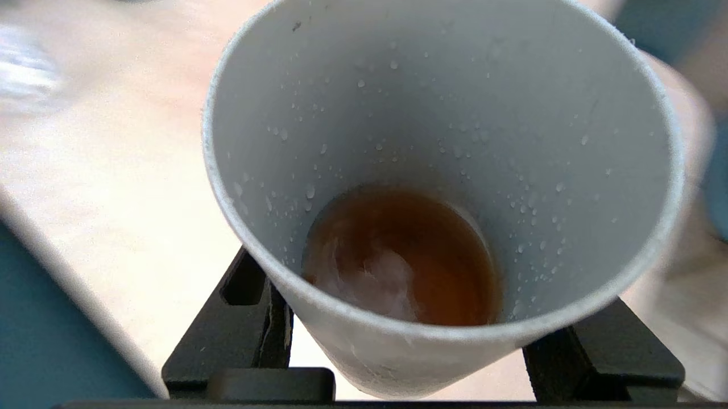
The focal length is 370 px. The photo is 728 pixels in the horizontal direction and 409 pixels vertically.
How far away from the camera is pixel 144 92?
0.483 m

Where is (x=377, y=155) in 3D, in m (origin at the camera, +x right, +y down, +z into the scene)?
(0.004, -0.016, 0.110)

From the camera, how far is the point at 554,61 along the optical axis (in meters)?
0.072

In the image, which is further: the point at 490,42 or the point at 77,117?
the point at 77,117

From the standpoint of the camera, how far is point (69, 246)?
346 millimetres

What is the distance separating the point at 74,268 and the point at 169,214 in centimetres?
9.2

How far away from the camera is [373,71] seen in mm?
88

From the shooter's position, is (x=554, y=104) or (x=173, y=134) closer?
(x=554, y=104)

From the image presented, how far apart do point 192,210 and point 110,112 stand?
21.4 cm

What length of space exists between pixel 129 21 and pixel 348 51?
0.688m

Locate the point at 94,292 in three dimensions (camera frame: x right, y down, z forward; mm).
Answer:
(-235, 74, 318)

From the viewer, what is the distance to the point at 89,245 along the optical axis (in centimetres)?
34.7

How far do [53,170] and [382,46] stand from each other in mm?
476

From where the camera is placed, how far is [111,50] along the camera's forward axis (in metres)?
0.543

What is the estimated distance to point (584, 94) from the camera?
0.069m

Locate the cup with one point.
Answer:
(443,171)

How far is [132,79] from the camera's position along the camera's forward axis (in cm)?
50.1

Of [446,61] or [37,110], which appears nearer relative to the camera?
[446,61]
